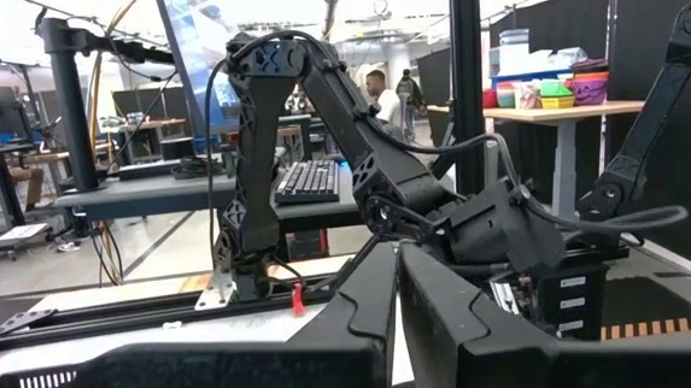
The range from the camera to the surface at (368, 16) is 4.84 metres.
The surface at (188, 334) is at a depth of 0.57 metres.
The depth of the surface at (574, 42) is 2.70 metres.
Of the surface at (619, 274) and the surface at (167, 57), the one with the larger depth is the surface at (619, 274).
The surface at (683, 288) lies at roughly 1.97 metres from the camera.
